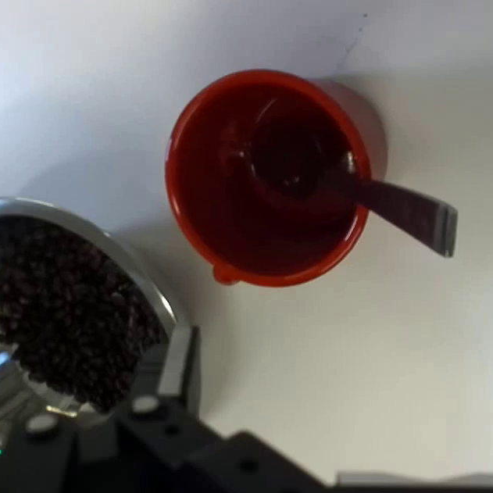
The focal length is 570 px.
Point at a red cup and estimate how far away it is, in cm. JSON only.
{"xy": [272, 237], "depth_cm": 28.7}
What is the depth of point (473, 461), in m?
0.346
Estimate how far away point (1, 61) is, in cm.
37.1
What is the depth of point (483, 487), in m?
0.098
